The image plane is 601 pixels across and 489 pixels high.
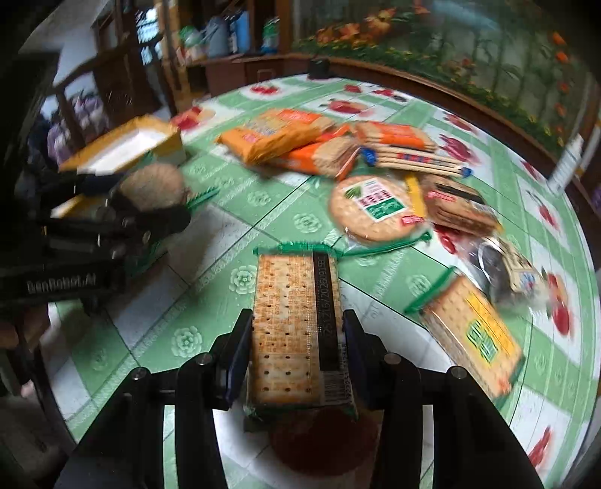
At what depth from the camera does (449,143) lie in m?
0.289

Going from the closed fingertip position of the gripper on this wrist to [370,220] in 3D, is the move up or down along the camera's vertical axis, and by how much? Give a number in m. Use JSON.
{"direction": "up", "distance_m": 0.061}

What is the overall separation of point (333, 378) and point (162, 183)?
0.511 ft

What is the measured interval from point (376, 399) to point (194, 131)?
38.1 centimetres

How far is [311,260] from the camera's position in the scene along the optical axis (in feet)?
0.456

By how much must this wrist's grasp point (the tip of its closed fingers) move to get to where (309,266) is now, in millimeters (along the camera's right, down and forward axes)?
(6, -29, 6)

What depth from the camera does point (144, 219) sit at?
0.330ft

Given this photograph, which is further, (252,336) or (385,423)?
(252,336)

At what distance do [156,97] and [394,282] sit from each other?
4089 mm

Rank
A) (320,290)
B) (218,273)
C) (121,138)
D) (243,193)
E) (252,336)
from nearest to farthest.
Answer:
(252,336), (320,290), (218,273), (243,193), (121,138)

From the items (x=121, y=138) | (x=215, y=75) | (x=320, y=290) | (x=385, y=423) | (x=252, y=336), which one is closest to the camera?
(x=385, y=423)

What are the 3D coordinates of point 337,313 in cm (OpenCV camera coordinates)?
(2.0, 3.0, 11.5)

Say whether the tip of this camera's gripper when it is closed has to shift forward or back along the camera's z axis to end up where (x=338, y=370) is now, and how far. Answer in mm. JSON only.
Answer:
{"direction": "back", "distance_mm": 36}

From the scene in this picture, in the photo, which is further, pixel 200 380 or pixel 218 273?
pixel 218 273

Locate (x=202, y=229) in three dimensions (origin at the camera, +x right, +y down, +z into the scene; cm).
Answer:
(-7.9, -2.0, 17.9)

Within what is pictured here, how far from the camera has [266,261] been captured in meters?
0.137

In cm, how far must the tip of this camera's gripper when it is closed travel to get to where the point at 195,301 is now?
7.1

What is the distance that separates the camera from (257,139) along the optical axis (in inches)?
7.28

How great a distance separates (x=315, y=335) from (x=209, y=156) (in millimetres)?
240

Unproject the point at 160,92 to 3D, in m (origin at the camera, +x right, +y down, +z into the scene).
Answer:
(-2.179, -2.567, 2.529)

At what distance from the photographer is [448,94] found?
0.723 metres

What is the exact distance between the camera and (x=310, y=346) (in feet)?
0.331

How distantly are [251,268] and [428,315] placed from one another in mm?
121

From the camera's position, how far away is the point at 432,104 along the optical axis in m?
0.404

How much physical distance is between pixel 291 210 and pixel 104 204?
0.153 m

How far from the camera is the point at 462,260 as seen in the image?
0.160 meters

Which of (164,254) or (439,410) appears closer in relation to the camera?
(439,410)
